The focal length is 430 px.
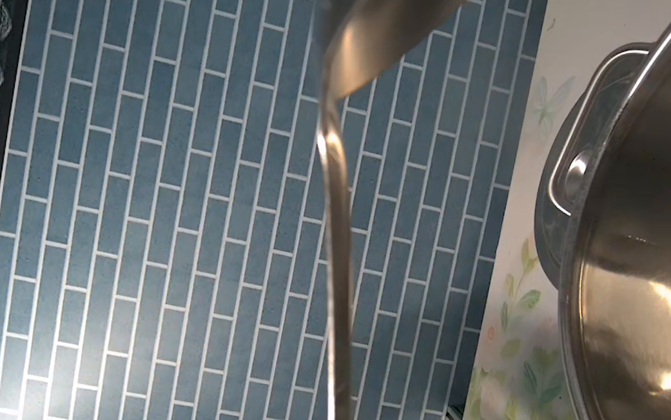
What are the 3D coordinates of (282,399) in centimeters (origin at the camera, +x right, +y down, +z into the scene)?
(-9.5, 32.0, 75.1)

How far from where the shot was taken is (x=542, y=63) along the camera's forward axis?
0.748 meters

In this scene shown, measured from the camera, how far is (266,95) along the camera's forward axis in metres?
0.762

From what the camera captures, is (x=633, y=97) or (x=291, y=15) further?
(x=291, y=15)

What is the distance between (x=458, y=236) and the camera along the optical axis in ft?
2.593

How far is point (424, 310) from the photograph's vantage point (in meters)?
0.782

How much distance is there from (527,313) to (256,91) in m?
0.539

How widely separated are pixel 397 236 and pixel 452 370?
254 millimetres

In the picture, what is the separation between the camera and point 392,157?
0.780 m

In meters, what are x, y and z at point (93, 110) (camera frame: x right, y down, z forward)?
(-0.397, -0.148, 0.727)

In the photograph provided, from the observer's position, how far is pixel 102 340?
28.36 inches

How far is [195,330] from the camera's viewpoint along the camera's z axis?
29.09 inches

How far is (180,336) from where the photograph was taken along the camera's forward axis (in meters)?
0.736

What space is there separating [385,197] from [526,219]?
0.753 ft

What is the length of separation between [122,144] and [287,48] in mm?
314

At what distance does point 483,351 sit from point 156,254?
575 millimetres

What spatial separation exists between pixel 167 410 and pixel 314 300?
0.318 metres

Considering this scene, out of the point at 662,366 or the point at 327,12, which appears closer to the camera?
the point at 327,12

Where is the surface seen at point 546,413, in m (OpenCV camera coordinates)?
(0.260, 0.235, 0.518)

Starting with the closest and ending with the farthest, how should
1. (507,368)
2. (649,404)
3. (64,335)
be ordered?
(649,404) → (507,368) → (64,335)

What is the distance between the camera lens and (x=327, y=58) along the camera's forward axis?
84mm

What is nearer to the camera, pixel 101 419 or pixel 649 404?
pixel 649 404

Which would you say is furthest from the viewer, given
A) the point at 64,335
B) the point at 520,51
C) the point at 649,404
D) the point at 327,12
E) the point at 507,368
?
the point at 520,51
